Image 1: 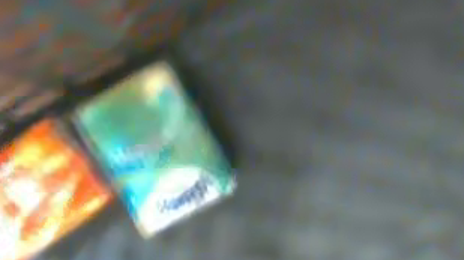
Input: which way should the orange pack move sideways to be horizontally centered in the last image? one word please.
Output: Right
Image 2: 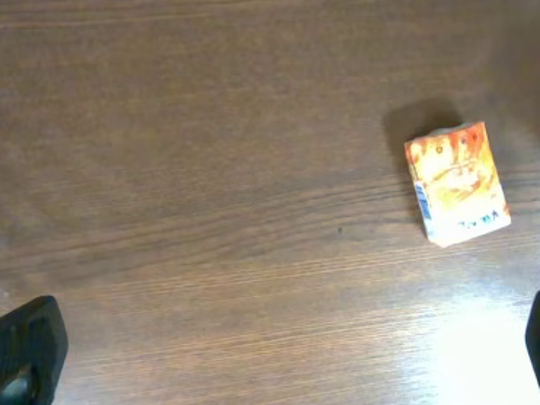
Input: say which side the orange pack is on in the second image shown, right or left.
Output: Right
